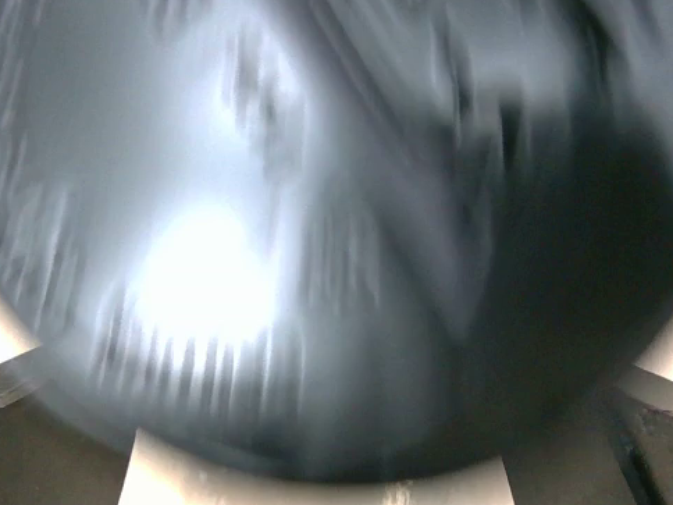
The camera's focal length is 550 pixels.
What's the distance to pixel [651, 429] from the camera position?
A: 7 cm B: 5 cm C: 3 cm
A
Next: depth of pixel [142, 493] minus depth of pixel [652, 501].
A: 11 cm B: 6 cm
A
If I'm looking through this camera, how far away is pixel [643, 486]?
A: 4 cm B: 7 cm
B
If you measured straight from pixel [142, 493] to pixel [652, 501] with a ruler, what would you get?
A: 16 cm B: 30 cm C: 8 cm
A
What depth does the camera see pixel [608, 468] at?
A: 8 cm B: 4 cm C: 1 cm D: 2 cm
A
